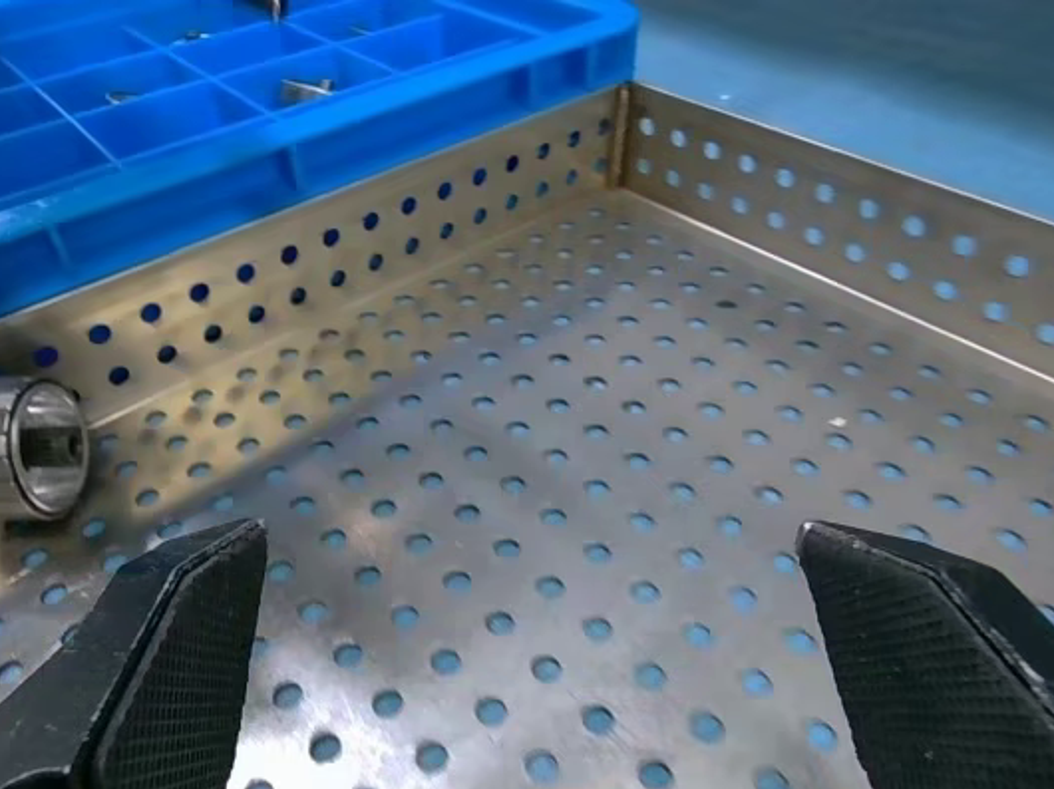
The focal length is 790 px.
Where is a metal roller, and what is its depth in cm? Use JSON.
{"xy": [6, 438], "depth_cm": 18.4}
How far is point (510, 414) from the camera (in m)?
0.227
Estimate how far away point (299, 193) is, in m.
0.239
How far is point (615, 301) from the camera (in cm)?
26.3
